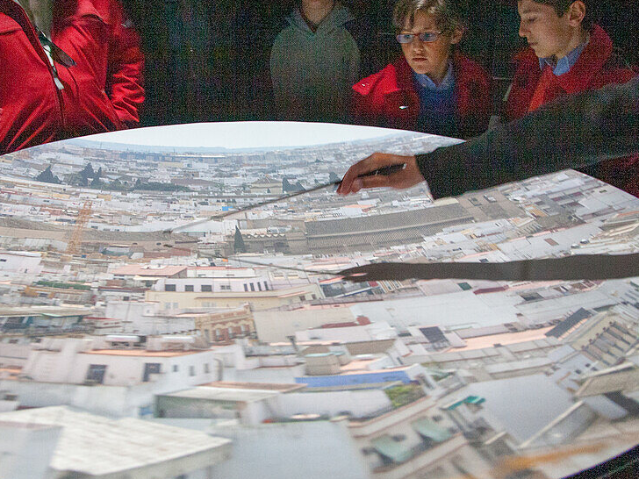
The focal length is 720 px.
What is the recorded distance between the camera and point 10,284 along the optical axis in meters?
1.34

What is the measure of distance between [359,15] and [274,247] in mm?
1896

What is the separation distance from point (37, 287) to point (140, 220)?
0.47 metres

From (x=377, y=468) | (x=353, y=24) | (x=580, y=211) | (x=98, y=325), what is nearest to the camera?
(x=377, y=468)

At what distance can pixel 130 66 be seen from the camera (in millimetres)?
3097

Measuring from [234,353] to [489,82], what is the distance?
212 cm

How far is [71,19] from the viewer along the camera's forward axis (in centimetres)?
291

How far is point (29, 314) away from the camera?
3.99 ft

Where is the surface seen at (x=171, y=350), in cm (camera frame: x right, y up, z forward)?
(-23, -17, 112)

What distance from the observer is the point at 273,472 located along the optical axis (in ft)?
2.60

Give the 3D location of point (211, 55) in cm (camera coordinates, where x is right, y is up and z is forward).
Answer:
(-48, 82, 321)

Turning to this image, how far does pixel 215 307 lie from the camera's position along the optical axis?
1312mm

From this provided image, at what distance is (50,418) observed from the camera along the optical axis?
87cm

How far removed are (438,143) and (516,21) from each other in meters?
0.77

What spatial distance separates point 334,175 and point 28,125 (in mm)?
1405

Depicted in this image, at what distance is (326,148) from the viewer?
89.5 inches

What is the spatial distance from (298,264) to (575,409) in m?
0.74

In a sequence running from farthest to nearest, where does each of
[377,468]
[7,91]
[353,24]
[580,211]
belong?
[353,24] > [7,91] > [580,211] > [377,468]

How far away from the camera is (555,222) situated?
1.68 meters

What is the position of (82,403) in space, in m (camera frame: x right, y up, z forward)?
(-0.31, -0.21, 0.92)

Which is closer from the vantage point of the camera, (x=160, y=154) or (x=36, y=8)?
(x=160, y=154)

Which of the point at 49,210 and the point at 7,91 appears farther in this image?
the point at 7,91
